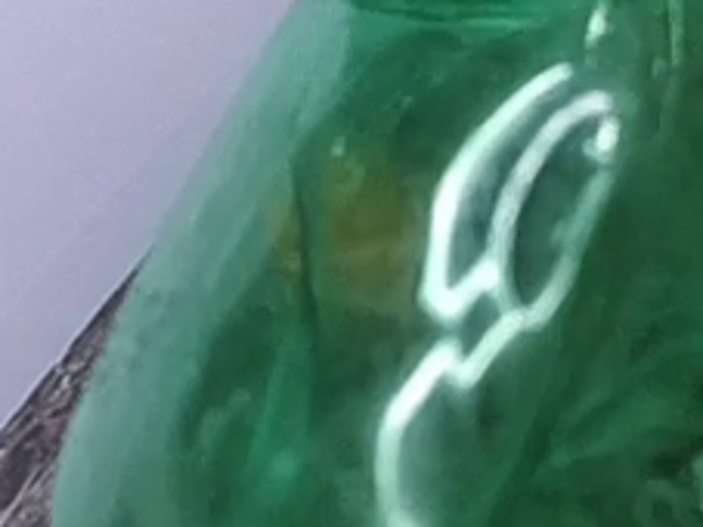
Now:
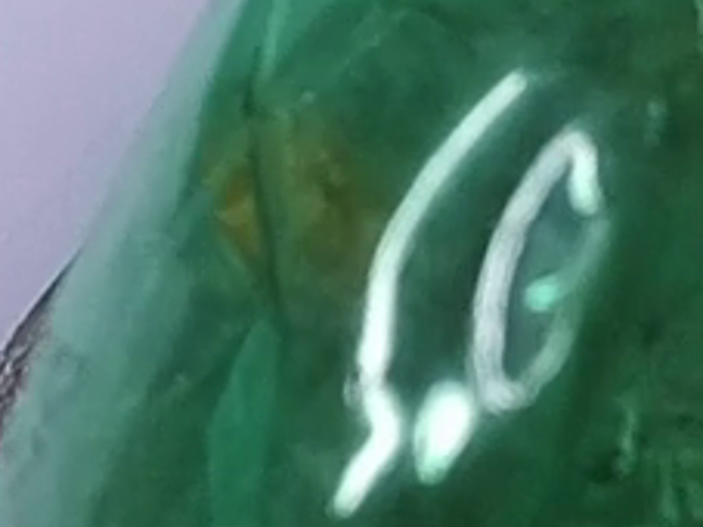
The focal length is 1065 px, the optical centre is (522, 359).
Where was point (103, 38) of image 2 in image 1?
[167, 54]
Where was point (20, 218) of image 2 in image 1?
[79, 231]
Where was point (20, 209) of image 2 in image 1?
[79, 222]
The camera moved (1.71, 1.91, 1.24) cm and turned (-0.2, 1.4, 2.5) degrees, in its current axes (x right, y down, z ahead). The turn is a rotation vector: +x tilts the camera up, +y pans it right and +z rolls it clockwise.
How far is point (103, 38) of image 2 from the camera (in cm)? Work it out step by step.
Same point in image 1: (167, 54)
Lens distortion: too large to triangulate
Depth by eye ≈ 72.5 cm
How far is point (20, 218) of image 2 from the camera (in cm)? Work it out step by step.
Same point in image 1: (79, 231)
Lens distortion: too large to triangulate
Depth by eye ≈ 67.1 cm
